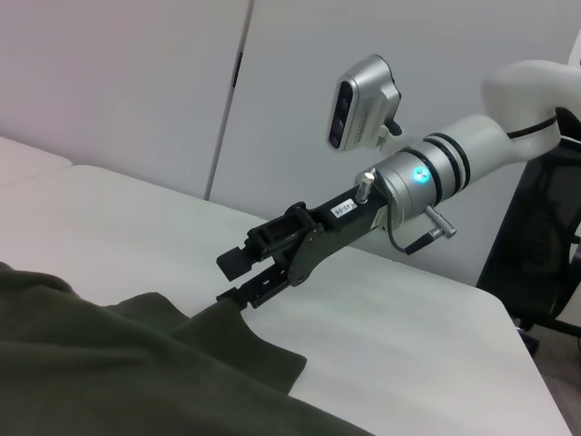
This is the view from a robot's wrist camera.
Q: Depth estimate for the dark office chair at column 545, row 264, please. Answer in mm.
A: 1821 mm
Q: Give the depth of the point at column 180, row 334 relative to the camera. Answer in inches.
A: 14 in
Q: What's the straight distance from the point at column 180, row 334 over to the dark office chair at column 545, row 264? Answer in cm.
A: 172 cm
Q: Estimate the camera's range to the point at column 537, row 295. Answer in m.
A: 1.85 m
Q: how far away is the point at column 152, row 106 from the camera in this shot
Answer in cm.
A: 75 cm
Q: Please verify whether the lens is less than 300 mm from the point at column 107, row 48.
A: No
